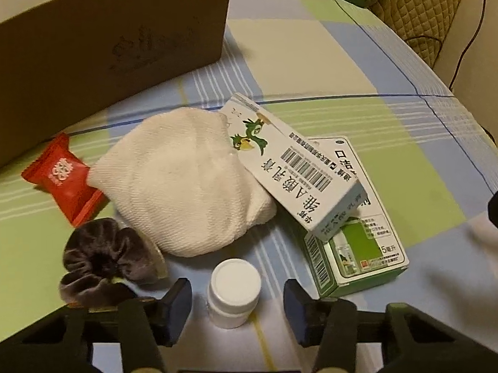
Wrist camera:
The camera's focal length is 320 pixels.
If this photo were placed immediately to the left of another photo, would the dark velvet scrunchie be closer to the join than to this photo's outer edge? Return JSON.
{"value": "no"}
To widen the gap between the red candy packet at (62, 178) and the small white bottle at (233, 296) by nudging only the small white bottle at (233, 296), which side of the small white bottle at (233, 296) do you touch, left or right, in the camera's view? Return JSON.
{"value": "left"}
